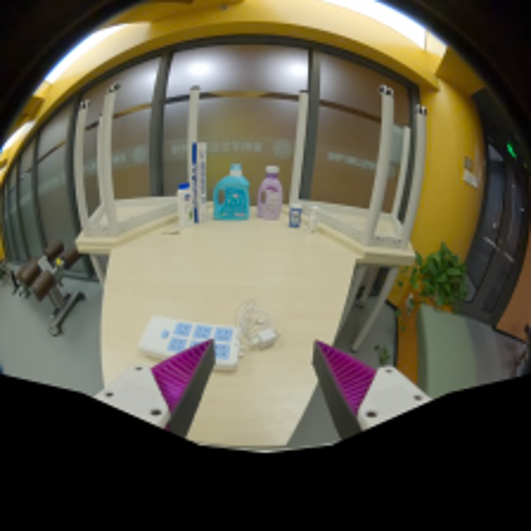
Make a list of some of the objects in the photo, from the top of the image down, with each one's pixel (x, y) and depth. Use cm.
blue and white box: [197, 148]; 76.6 cm
purple detergent bottle: [269, 202]; 101.1 cm
blue detergent bottle: [235, 207]; 98.2 cm
small blue white container: [295, 212]; 94.7 cm
small white bottle: [186, 214]; 88.4 cm
white cable with plug: [254, 325]; 45.5 cm
blue and white box: [164, 337]; 36.0 cm
green potted plant: [385, 359]; 116.2 cm

